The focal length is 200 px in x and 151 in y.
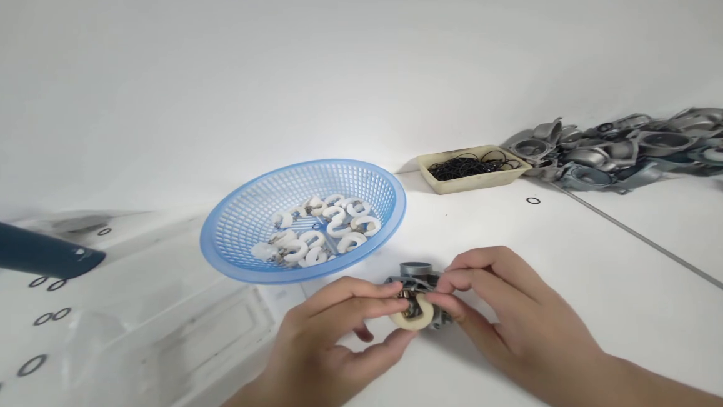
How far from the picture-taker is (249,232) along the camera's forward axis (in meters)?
0.325

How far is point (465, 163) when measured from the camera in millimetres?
387

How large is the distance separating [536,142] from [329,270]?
0.472 m

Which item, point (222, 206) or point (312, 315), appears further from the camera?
point (222, 206)

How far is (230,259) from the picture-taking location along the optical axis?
0.230 m

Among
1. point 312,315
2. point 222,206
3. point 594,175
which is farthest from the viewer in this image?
point 594,175

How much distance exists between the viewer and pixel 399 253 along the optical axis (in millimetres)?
297

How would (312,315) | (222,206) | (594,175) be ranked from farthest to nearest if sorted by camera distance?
(594,175)
(222,206)
(312,315)

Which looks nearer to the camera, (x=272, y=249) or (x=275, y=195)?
(x=272, y=249)

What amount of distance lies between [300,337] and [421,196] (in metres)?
0.333

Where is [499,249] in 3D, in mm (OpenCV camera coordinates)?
(113, 49, 163)

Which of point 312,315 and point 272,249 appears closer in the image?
point 312,315

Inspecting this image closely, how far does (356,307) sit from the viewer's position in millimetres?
163

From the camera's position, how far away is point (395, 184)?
0.278 meters

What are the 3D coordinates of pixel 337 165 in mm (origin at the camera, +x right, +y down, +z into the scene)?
(-45, -94, 368)

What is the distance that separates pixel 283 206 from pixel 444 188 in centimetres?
31.2

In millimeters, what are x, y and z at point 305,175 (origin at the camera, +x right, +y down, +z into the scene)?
(-109, -74, 386)

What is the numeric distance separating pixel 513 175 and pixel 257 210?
47.0 cm

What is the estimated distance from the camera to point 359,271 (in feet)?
0.915

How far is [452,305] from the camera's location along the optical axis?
168 millimetres

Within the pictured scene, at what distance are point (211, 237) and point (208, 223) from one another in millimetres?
33

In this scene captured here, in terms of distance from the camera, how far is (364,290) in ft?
0.595

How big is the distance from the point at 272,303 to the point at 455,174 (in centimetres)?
40.9
